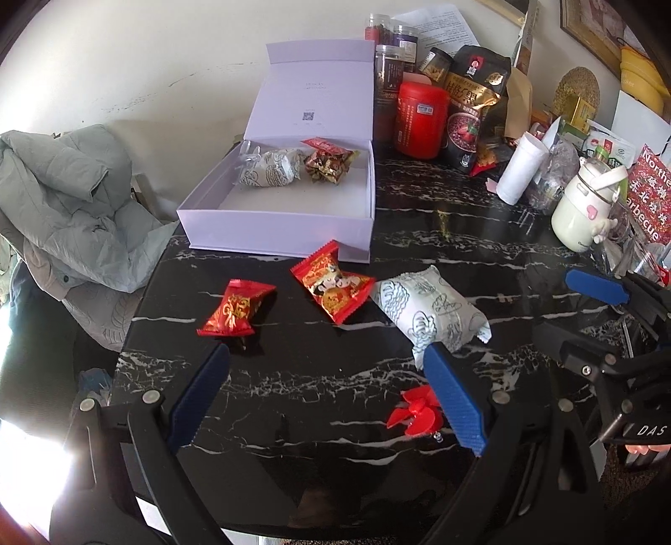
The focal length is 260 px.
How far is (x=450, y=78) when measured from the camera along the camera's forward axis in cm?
41.4

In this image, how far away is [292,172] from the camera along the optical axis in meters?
0.352

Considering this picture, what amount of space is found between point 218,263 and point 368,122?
0.329 metres

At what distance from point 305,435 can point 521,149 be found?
490mm

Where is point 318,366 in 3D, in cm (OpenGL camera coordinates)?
(-0.8, -8.2, -20.5)

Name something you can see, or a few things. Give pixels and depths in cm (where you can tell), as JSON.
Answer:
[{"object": "cream jug", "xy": [583, 214]}, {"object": "white roll", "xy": [520, 172], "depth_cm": 32.8}, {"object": "white patterned packet", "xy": [270, 167], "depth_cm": 35.4}, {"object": "open lavender box", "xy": [276, 234], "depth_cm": 26.6}, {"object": "black snack bag", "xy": [474, 112], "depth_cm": 37.1}, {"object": "grey-green jacket", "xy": [71, 201]}]

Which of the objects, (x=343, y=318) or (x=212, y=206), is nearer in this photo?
(x=343, y=318)

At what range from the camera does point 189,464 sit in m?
0.139

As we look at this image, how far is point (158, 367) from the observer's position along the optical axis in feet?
0.637

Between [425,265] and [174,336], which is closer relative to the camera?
[174,336]

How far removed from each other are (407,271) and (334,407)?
0.531 feet

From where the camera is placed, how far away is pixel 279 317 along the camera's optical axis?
236mm

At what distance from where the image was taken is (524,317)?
0.226m

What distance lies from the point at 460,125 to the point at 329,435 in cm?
54.6

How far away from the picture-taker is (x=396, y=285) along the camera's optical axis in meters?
0.219

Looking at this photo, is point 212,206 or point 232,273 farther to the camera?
point 212,206

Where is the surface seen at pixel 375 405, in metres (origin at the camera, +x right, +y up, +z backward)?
(0.038, -0.108, -0.181)

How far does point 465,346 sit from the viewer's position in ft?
0.691
